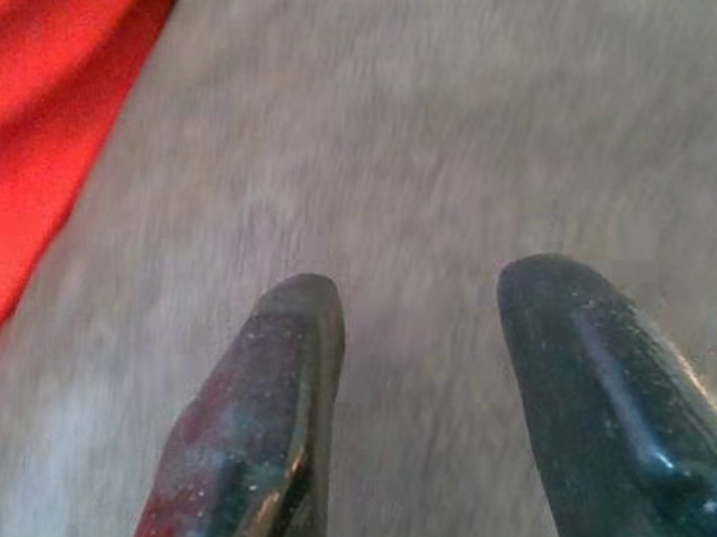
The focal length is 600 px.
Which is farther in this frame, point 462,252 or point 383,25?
point 383,25

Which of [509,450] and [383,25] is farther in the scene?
[383,25]

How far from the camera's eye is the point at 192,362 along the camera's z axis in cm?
13.2

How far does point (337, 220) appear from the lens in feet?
0.456

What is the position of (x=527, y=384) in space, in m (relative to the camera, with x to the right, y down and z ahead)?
(0.024, 0.017, 0.087)

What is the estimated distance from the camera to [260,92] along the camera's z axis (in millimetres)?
161

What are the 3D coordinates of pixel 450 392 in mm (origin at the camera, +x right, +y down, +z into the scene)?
(18, 25, 121)

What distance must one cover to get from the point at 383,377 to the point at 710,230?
0.082m

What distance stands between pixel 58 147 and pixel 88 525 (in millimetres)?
134

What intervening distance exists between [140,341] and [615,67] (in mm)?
134

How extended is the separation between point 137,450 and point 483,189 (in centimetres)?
9.7

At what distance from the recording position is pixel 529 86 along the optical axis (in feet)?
0.484

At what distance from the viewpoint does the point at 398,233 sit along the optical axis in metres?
0.135

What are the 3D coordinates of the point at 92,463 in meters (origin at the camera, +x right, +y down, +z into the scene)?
(-0.059, 0.043, 0.128)

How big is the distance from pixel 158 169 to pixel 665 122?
13.0cm

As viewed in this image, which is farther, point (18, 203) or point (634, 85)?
point (18, 203)

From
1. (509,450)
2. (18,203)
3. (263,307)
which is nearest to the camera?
(263,307)

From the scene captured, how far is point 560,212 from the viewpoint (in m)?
0.136

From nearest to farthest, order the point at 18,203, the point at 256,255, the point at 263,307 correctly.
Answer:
the point at 263,307, the point at 256,255, the point at 18,203

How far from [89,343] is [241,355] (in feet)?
0.304

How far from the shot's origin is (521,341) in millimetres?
87

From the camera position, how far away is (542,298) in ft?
0.273

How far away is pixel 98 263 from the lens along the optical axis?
0.507 feet
